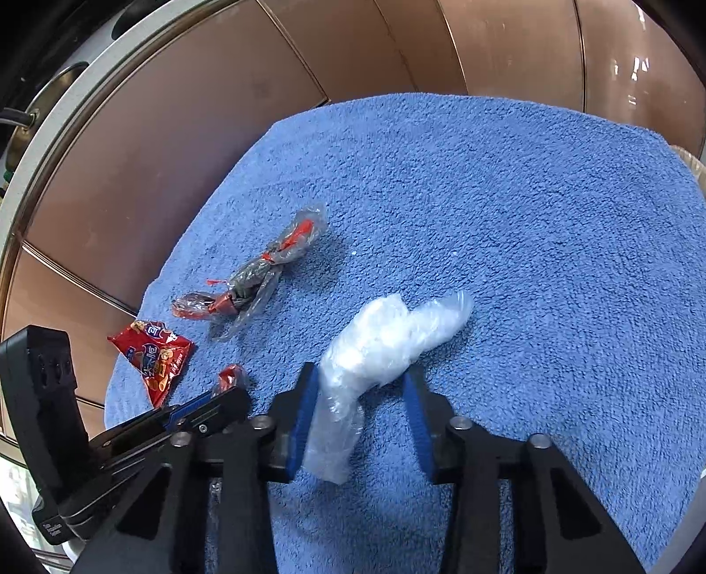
I want to know how far the spot at pixel 539,118 is from the camera. Reply in plain English. -> I'd say 15.4cm.
Which one is deeper in the image, the spot at pixel 280,110 or the spot at pixel 381,269? Reply in plain English. -> It's the spot at pixel 280,110.
Tell me by how much the spot at pixel 392,126 is farther from the camera than the spot at pixel 289,485. Reply in plain English. -> The spot at pixel 392,126 is farther by 9.8cm.
